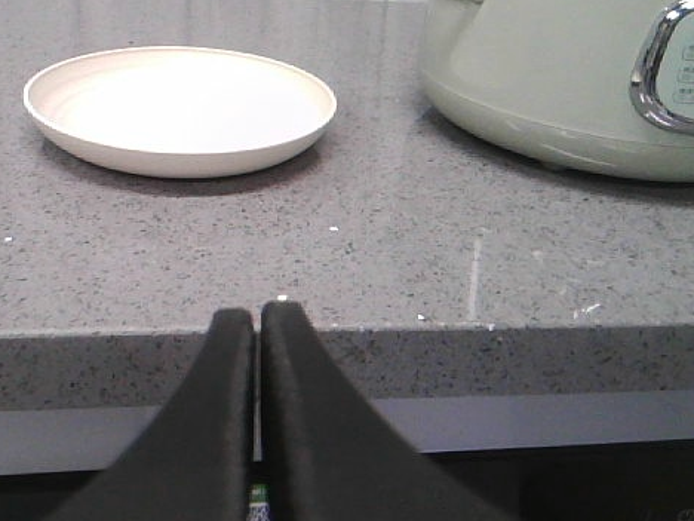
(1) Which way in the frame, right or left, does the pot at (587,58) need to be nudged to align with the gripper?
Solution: left
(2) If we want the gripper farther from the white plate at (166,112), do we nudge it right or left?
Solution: right
